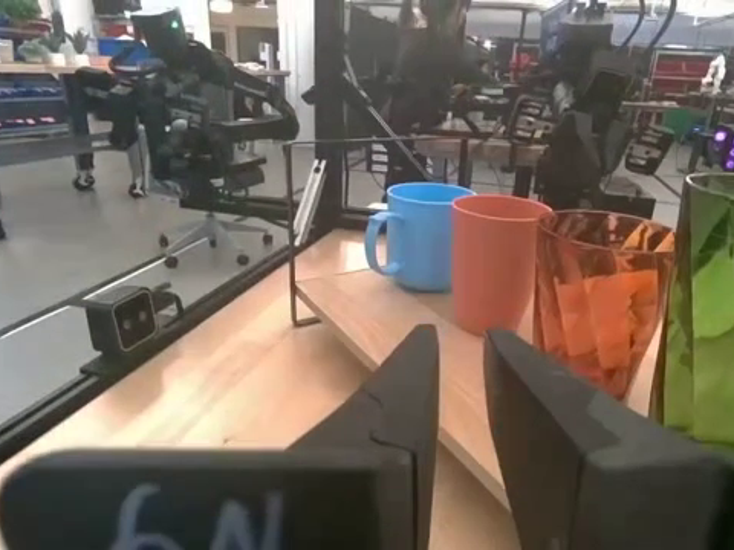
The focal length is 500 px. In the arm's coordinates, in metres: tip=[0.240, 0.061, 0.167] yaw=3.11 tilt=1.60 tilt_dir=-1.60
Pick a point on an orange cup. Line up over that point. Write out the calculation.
Orange cup: pixel (502, 281)
Spot straight below the gripper: below the image
Error right in the image ≈ 0.070 m
Error up in the image ≈ 0.279 m
Image right, in the arm's axes = (cos(yaw), sin(yaw)) = (cos(3.11), sin(3.11)) = (-1.000, 0.032)
Image up, in the arm's axes = (-sin(yaw), cos(yaw)) = (-0.032, -1.000)
Move = error right × image right + error up × image up = 0.070 × (-1.000, 0.032) + 0.279 × (-0.032, -1.000) = (-0.079, -0.277) m
Goal = tip + move = (0.240, 0.061) + (-0.079, -0.277) = (0.161, -0.216) m
Length of the move = √((-0.079)² + (-0.277)²) = 0.288 m
Lined up already (within 0.02 m)? 0.288 ≥ 0.02, so no
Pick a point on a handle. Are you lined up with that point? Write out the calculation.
Handle: pixel (383, 216)
Spot straight below the gripper: below the image
Error right in the image ≈ -0.029 m
Error up in the image ≈ 0.352 m
Image right, in the arm's axes = (cos(yaw), sin(yaw)) = (cos(3.11), sin(3.11)) = (-1.000, 0.032)
Image up, in the arm's axes = (-sin(yaw), cos(yaw)) = (-0.032, -1.000)
Move = error right × image right + error up × image up = -0.029 × (-1.000, 0.032) + 0.352 × (-0.032, -1.000) = (0.018, -0.353) m
Goal = tip + move = (0.240, 0.061) + (0.018, -0.353) = (0.258, -0.292) m
Length of the move = √(0.018² + (-0.353)²) = 0.353 m
Lined up (within 0.02 m)? 0.353 ≥ 0.02, so no
